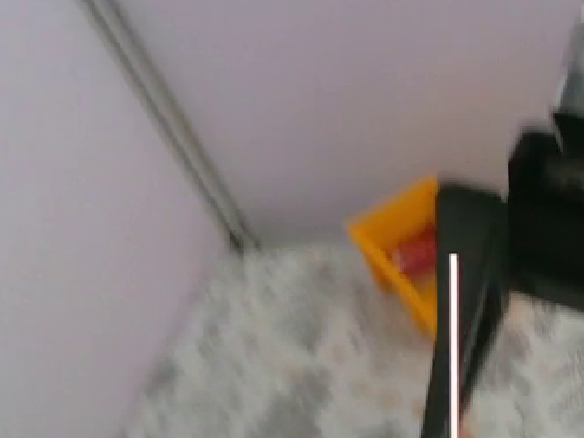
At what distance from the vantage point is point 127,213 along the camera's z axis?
923mm

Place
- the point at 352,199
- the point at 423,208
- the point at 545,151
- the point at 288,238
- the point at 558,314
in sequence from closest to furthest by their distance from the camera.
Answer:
1. the point at 545,151
2. the point at 558,314
3. the point at 423,208
4. the point at 352,199
5. the point at 288,238

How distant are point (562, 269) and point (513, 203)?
1.13 inches

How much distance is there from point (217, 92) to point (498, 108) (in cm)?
33.9

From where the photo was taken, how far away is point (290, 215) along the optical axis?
1057 millimetres

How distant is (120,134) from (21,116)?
14.1 centimetres

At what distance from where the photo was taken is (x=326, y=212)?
1.03 metres

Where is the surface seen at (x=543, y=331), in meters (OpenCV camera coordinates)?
(0.254, 0.113, 0.725)

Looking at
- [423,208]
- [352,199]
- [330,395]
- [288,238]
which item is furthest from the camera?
[288,238]

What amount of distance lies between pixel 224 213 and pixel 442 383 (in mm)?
869

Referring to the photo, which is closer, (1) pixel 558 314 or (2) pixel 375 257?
(1) pixel 558 314

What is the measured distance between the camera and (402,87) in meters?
0.87

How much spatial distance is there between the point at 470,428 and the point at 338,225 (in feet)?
1.39

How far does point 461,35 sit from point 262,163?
323 millimetres

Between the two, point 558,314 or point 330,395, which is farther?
point 330,395

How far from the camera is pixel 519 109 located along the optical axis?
2.761 feet

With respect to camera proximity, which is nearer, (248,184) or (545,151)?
(545,151)

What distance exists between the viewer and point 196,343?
93.4 centimetres

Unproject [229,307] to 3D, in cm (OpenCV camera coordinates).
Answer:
(-7.3, 11.1, 96.3)

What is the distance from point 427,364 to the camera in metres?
0.76

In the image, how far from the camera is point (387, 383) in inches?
29.92

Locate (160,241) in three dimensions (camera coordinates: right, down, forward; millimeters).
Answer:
(-155, 29, 967)

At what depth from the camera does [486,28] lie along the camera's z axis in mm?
791
